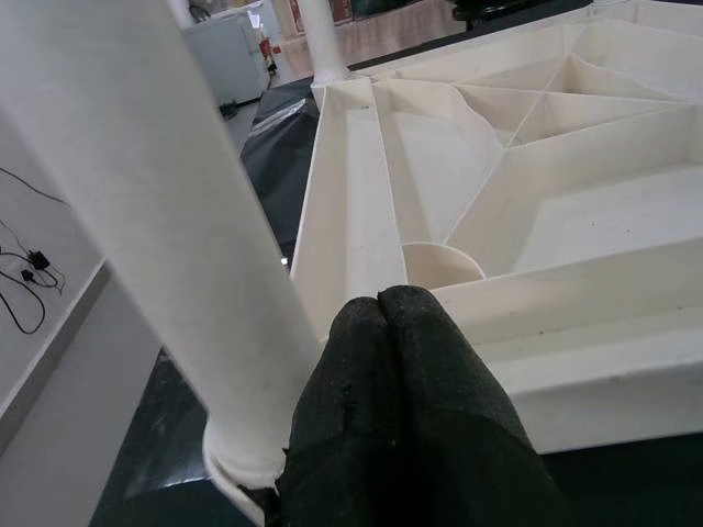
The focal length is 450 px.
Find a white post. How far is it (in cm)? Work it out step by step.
Position in the image: (189, 214)
Opposite edges: (107, 256), (250, 187)
Apparent size = √((250 − 107)² + (256 − 187)²) = 159 px
Actual size ≈ 2.9 cm
Depth = focal length × actual size ÷ apparent size = 450 × 2.9 ÷ 159 = 8.2 cm
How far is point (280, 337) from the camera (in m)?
0.092
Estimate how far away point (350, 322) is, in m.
0.079
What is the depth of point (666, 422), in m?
0.114
